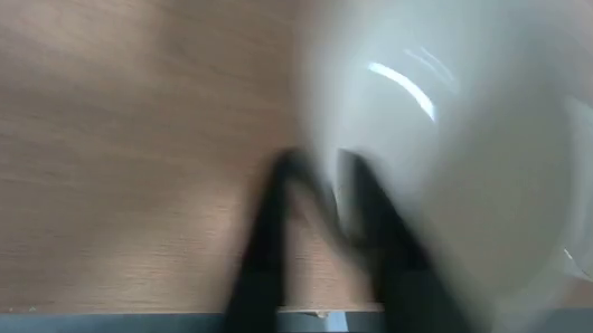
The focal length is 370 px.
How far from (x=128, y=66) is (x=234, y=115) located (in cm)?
4.8

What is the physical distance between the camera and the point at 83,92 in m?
0.14

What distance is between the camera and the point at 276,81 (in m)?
0.18

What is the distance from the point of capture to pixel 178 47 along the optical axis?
16.3cm

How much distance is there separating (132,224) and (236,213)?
41 mm

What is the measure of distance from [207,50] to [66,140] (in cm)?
7.3

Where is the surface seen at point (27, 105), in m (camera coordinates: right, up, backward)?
(-0.094, 0.021, -0.126)

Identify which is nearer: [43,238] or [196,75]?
[43,238]

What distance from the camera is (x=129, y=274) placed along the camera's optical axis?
126 mm

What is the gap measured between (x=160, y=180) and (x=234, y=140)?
0.04 metres

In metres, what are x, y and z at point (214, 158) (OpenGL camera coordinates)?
(-0.035, 0.004, -0.155)

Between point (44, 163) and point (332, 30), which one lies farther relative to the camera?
point (332, 30)

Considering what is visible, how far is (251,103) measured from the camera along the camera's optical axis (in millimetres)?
173

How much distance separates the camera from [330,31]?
0.21m

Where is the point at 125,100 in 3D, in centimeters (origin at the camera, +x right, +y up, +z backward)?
(-6.7, 2.6, -14.4)

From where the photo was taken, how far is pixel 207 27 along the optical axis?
0.17m

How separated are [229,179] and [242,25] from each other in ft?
0.27

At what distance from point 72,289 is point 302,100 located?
12.9 centimetres

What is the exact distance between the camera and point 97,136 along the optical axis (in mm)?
134

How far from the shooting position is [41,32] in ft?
0.44
